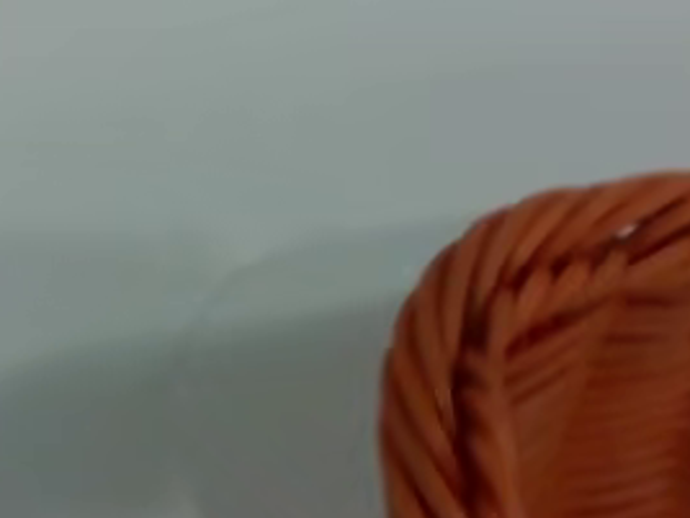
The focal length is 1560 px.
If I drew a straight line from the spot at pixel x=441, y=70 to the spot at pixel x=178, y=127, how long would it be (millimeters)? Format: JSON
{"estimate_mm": 62}
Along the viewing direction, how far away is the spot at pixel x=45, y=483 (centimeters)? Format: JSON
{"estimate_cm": 31.1}
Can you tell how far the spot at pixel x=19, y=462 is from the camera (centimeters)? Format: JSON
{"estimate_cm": 31.2}
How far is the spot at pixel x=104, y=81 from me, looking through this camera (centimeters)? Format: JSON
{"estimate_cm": 35.1}
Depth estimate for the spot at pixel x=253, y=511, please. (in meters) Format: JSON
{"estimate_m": 0.316}
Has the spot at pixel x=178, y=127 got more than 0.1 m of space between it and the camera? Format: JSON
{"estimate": true}
